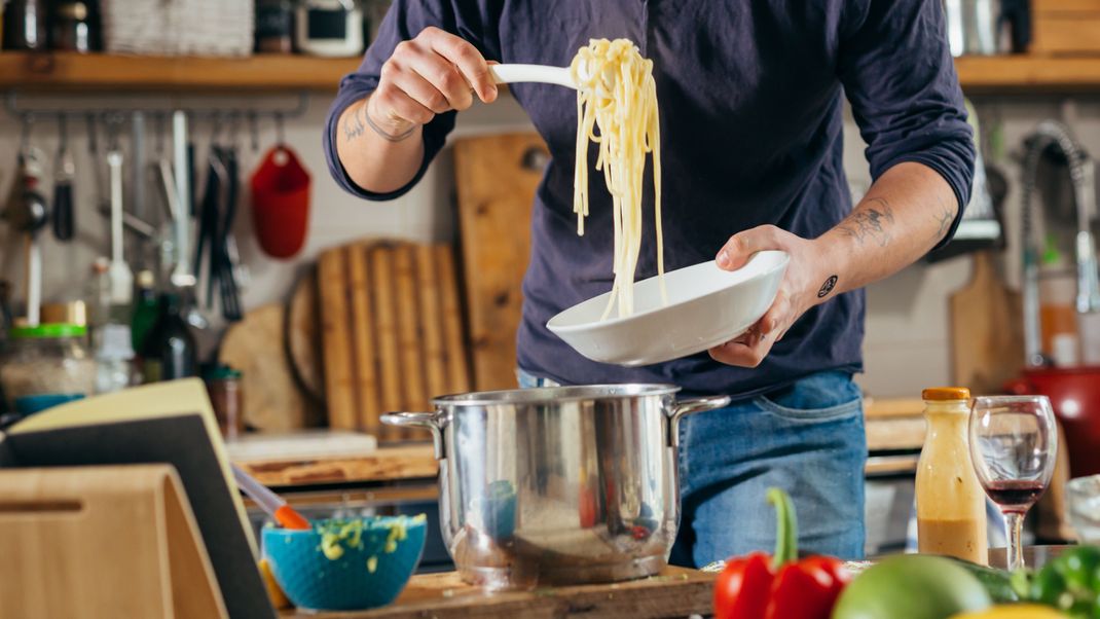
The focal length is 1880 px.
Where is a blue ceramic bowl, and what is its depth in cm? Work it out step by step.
Location: (345, 560)
Opposite edges: (271, 571), (423, 551)
Size in the image = √((423 − 271)² + (571 − 551)²) = 153 px
True size ≈ 14.0 cm
Depth = focal length × true size / size in the image = 1880 × 14.0 / 153 = 172.0 cm
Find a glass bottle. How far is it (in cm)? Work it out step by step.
Location: (949, 481)
Opposite edges: (943, 387), (956, 556)
Size in the image = √((956 − 943)² + (556 − 387)²) = 169 px
True size ≈ 18.2 cm
Depth = focal length × true size / size in the image = 1880 × 18.2 / 169 = 202.5 cm
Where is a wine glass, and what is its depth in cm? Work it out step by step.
Location: (1015, 458)
Opposite edges: (1012, 396), (1017, 568)
Size in the image = √((1017 − 1012)² + (568 − 396)²) = 172 px
True size ≈ 17.7 cm
Depth = focal length × true size / size in the image = 1880 × 17.7 / 172 = 193.5 cm
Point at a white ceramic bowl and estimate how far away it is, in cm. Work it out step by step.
Location: (679, 320)
Opposite edges: (569, 344), (782, 279)
Size in the image = √((782 − 569)² + (344 − 279)²) = 223 px
True size ≈ 23.4 cm
Depth = focal length × true size / size in the image = 1880 × 23.4 / 223 = 197.3 cm
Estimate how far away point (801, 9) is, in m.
2.395
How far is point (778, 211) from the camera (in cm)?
246.8
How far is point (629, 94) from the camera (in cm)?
218.2
